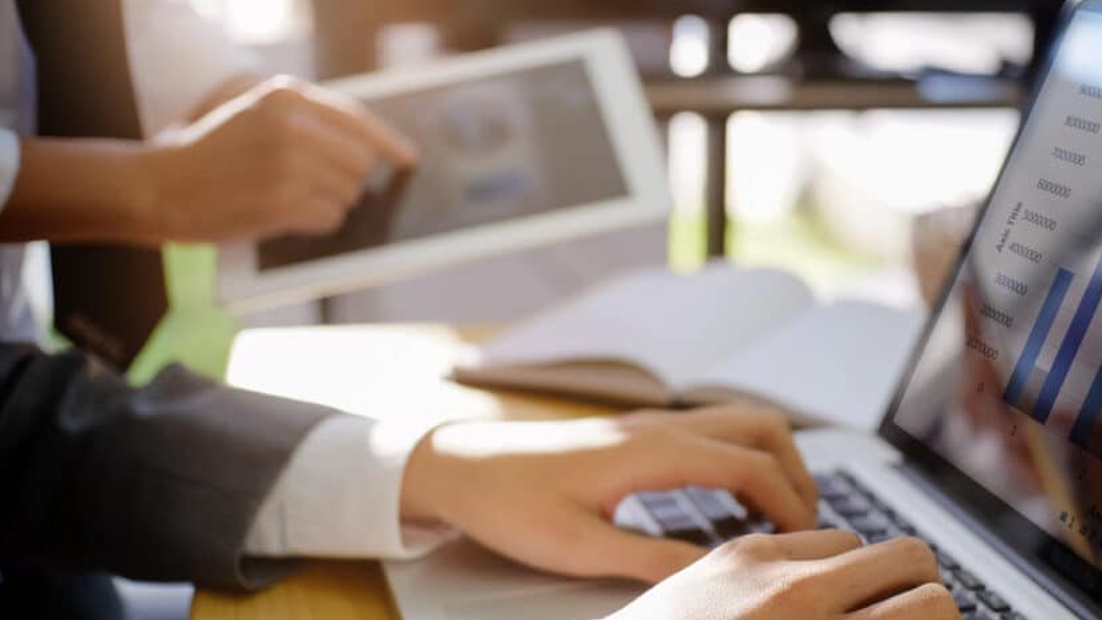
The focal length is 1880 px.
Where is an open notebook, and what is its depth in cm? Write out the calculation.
Location: (709, 346)
Endpoints: (462, 363), (908, 350)
Size in the image = sqrt((908 - 462)^2 + (363 - 350)^2) = 446 px
True size: about 27.5 cm
Depth = focal length * true size / size in the image = 1880 * 27.5 / 446 = 115.9 cm
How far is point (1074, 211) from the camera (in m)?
0.875
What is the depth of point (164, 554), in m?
0.882
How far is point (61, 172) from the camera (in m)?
1.076
